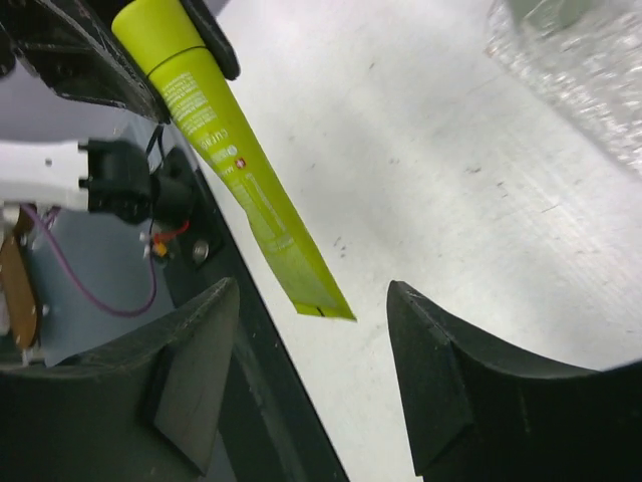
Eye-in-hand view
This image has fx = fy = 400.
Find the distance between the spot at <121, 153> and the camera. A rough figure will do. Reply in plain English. It's about 46 cm away.
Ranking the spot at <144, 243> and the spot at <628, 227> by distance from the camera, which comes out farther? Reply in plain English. The spot at <144, 243>, it's more distant.
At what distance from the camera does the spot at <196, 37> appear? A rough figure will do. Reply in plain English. 15 cm.
